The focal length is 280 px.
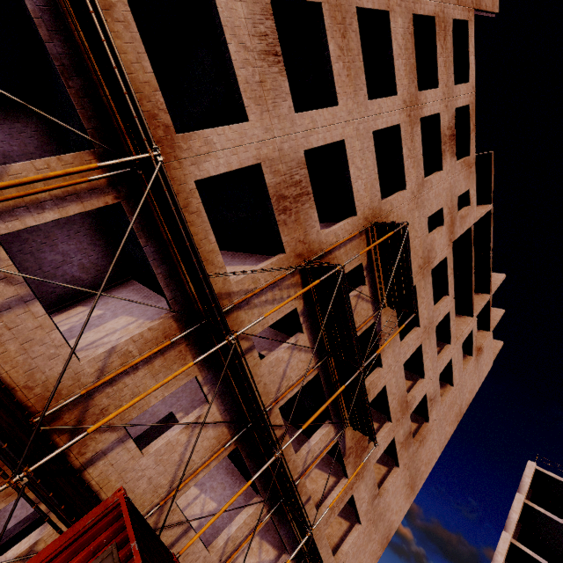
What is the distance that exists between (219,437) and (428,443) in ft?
59.0

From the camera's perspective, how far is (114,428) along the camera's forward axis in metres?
6.78

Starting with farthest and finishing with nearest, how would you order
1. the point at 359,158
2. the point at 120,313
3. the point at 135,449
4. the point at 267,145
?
the point at 359,158 → the point at 120,313 → the point at 267,145 → the point at 135,449

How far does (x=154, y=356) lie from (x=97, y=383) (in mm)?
1297

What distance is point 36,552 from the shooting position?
20.1 ft

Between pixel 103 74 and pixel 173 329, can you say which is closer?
pixel 103 74

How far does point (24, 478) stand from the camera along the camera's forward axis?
4.41 meters

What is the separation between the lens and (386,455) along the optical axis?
1875 cm

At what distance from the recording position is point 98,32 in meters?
4.26

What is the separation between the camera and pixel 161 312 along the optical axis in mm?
8695

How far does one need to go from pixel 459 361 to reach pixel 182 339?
22085 mm

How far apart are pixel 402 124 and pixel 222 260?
1063 cm

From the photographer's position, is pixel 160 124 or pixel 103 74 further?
pixel 160 124

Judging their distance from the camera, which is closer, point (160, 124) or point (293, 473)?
point (160, 124)

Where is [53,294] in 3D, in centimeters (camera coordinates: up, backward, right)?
(-54, -1201, -974)

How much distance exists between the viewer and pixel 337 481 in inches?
563

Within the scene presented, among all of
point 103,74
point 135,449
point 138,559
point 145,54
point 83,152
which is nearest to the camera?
point 138,559

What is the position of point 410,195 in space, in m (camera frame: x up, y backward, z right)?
(4.22, -13.84, 6.33)

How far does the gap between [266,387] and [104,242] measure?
9893 millimetres

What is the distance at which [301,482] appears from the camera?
1154 centimetres

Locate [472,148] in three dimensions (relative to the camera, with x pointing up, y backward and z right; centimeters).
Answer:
(841, -1777, 1208)

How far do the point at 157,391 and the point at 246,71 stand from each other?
885 cm

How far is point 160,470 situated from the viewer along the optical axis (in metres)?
7.65
